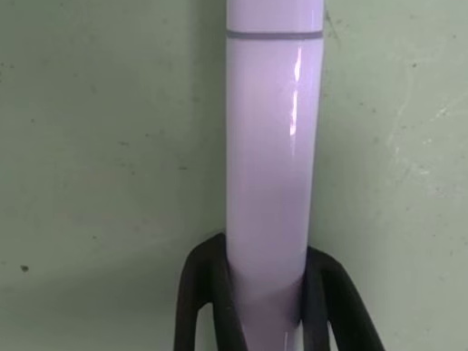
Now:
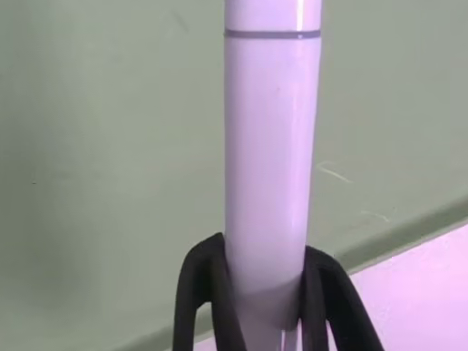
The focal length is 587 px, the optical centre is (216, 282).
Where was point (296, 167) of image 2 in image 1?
moved
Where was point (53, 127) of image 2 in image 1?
[3, 172]
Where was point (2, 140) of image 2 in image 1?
out of view
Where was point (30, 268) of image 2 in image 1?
out of view
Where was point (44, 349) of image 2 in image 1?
out of view
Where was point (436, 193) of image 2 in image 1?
out of view
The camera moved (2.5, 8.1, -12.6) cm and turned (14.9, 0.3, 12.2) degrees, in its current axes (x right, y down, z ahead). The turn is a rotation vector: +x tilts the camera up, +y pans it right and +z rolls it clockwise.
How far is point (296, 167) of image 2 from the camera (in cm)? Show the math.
Same point in image 1: it moved, so can't triangulate
Depth ≈ 10.4 cm
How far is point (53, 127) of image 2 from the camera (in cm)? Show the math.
Same point in image 1: (3, 172)
Lens distortion: small
Without the rotation = (3, 172) rotated by (-14.9, -0.3, -12.2) degrees = (-2, 372)
Parallax in y = 372 − 127 = 245 px
Pixels from centre = 372 − 282 = 90 px
Depth = (focal length × move down − pixels from centre × move ahead) ÷ parallax = (587 × 8.1 − 90 × (-12.6)) ÷ 245 = (4754.7 − (-1134)) ÷ 245 = 5888.7 ÷ 245 = 24.0 cm
